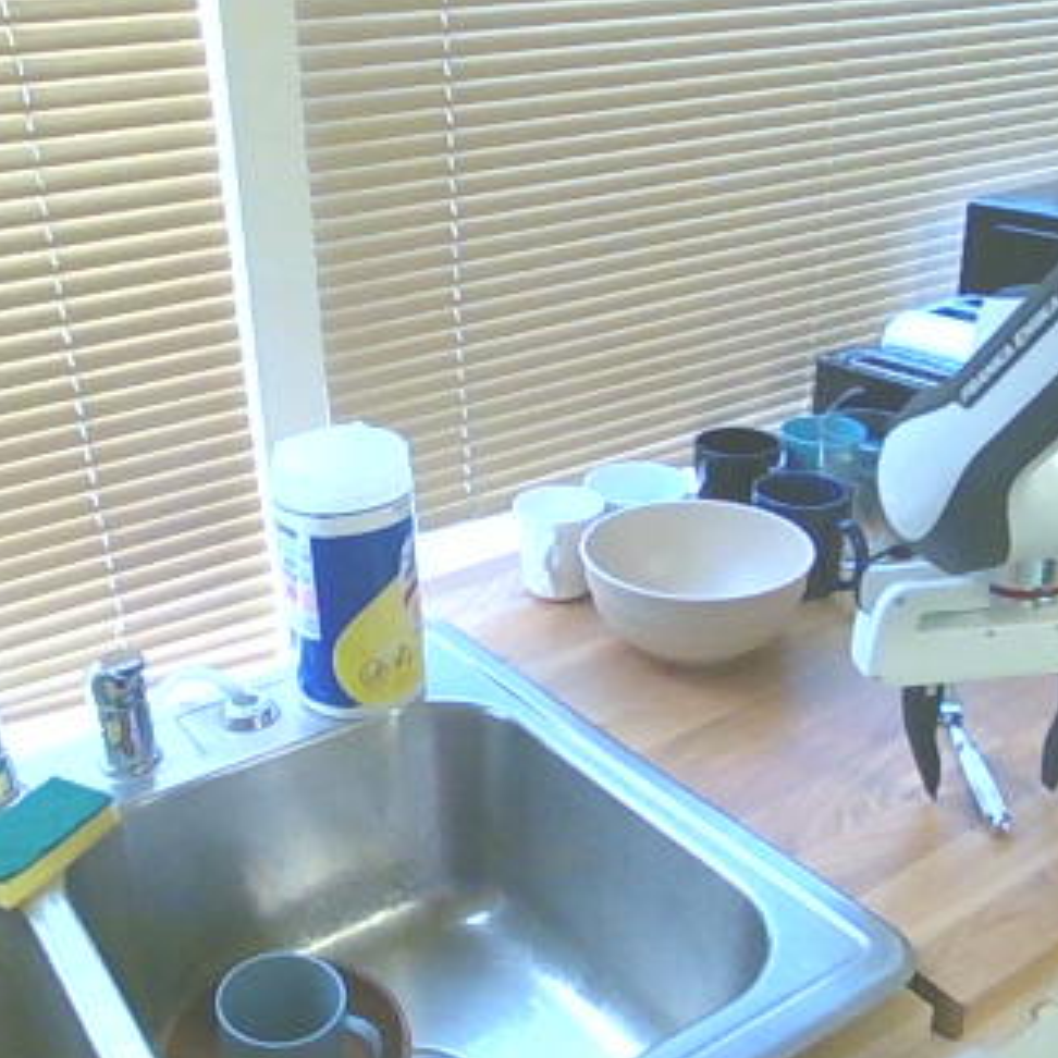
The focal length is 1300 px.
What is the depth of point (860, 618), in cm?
83.3
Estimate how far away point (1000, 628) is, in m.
0.82
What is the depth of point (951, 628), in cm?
82.0
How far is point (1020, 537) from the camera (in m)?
0.66
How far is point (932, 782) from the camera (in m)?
0.87
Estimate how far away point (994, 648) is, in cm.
82.6
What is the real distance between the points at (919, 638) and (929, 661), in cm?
1.8
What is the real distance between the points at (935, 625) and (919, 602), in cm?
2.3
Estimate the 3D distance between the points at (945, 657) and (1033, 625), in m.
0.06
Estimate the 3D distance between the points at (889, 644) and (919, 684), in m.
0.04
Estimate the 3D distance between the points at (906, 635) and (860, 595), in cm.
3.7
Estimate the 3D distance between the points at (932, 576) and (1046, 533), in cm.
15.2
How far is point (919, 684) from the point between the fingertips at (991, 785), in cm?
11.0
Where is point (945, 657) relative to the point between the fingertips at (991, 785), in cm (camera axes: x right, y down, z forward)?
-5.6, -9.3, -6.0
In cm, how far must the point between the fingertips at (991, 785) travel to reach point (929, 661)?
12.7
